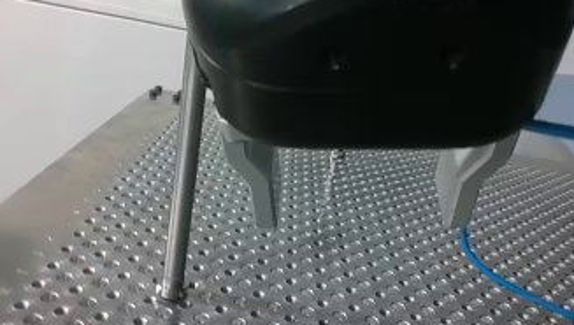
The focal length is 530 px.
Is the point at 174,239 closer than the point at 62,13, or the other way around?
the point at 174,239

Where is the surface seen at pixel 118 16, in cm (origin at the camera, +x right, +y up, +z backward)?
(-35.1, 30.4, -116.5)

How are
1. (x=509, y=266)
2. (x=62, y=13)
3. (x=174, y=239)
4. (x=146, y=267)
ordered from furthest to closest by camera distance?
(x=62, y=13), (x=509, y=266), (x=146, y=267), (x=174, y=239)

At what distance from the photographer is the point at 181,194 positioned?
0.286m

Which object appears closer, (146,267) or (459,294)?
(146,267)

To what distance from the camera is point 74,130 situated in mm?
1252

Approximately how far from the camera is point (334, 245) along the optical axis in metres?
0.403

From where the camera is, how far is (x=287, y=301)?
32.3 centimetres

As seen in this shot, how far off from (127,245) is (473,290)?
0.790 feet

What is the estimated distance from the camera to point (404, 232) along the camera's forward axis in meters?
0.446

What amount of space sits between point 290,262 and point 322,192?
0.468 ft

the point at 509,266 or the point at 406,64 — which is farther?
the point at 509,266

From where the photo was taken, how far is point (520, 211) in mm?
545

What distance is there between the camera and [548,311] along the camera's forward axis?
36.2cm

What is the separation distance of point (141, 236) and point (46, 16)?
0.962 m

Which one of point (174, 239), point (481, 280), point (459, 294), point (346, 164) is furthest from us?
point (346, 164)

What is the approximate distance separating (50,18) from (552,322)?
113.4 cm

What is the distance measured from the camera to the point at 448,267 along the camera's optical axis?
1.307 ft

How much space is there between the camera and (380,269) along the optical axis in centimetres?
37.7

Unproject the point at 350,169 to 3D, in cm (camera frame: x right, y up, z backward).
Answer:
(6.9, -0.8, -57.7)

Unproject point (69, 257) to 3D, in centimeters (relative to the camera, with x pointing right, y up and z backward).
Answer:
(-13.1, -5.7, -33.0)

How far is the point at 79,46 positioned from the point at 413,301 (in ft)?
3.423

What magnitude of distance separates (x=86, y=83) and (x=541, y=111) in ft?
3.149
